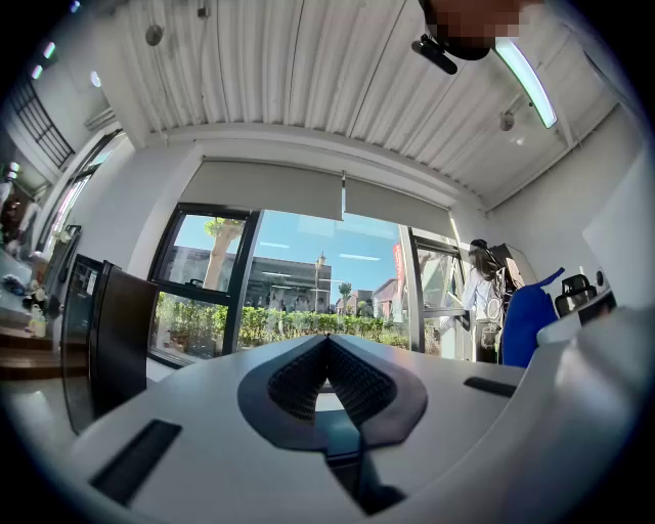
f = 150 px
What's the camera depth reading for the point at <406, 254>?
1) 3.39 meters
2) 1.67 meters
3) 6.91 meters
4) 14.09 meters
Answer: 2)
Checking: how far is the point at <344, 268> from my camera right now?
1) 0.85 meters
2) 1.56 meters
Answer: 2)
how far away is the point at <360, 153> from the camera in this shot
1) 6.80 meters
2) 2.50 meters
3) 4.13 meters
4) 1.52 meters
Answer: 4)
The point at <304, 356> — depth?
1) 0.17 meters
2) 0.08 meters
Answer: 2)
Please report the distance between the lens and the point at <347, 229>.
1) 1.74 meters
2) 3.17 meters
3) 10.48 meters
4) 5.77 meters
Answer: 1)
